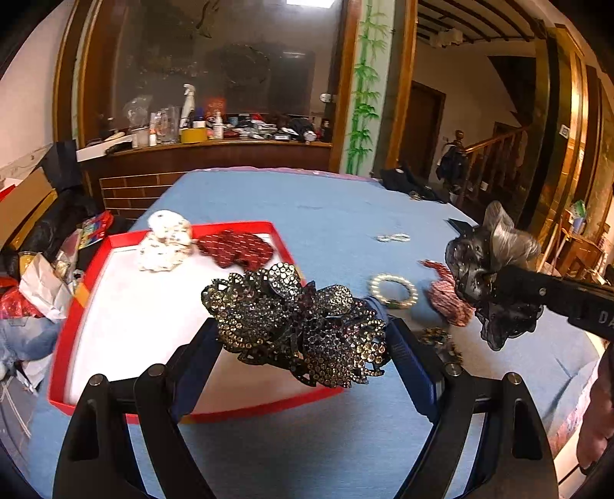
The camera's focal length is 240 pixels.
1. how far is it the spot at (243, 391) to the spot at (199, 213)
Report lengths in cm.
~36.0 cm
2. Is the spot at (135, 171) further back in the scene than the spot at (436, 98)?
No
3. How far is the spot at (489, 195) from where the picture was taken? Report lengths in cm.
~238.9 cm
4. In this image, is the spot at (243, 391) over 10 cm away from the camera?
Yes
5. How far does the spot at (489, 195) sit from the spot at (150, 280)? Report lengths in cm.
~354.2 cm
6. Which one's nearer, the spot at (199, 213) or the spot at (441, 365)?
The spot at (441, 365)
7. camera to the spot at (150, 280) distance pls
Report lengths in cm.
~24.8 cm
